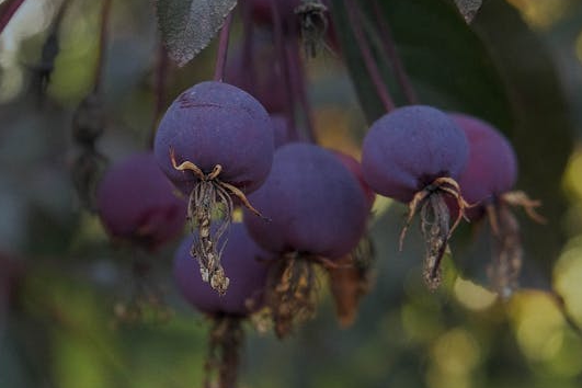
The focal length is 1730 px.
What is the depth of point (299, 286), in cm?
25.5
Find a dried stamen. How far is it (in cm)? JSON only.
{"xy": [208, 214], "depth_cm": 22.9}
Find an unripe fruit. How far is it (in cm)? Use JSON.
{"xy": [215, 161], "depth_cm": 22.4}
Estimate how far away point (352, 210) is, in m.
0.246
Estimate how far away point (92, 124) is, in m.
0.284
